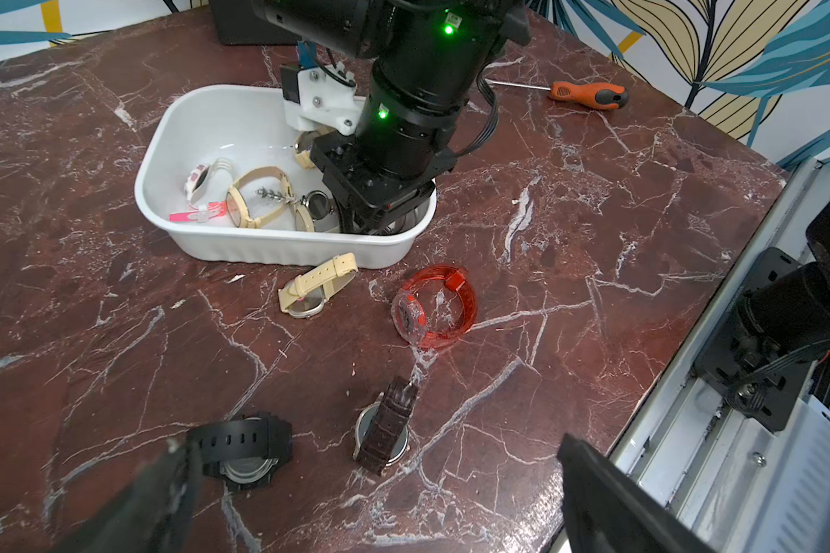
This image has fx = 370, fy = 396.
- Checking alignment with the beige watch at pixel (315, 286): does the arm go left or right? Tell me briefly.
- Confirmed: left.
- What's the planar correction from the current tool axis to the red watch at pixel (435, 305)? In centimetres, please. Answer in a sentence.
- To line the gripper up with the red watch at pixel (435, 305) in its own frame, it should move 5.3 centimetres to the right and 11.3 centimetres down.
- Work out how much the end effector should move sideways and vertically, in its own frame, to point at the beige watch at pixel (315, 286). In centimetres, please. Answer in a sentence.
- It's 5.0 centimetres to the left and 7.6 centimetres down in the gripper's frame.
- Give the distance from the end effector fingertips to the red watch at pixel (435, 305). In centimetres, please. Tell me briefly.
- Approximately 25.3 centimetres.
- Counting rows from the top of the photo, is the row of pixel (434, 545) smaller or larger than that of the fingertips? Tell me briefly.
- The row number is larger for pixel (434, 545).
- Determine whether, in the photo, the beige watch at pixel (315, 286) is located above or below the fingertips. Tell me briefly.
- In the photo, the beige watch at pixel (315, 286) is above the fingertips.
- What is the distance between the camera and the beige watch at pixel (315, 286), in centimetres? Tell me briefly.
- Close to 30.1 centimetres.
